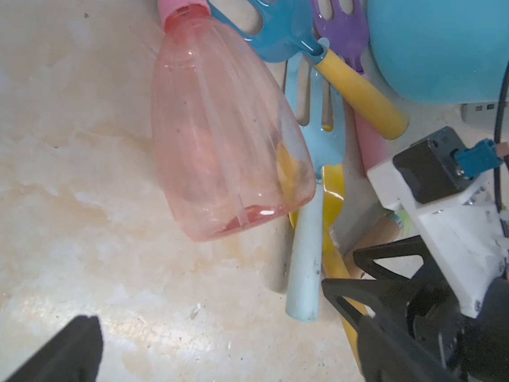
Which gripper-frame move puts the fingers right at the teal fork seen at [268, 10] (centimetres)?
Answer: Right: 3.8 cm, then up: 7.6 cm, then forward: 18.8 cm
What distance lies between the pink spray bottle seen at [222, 129] and the tips of the gripper (centimetres)?
Answer: Roughly 7.6 cm
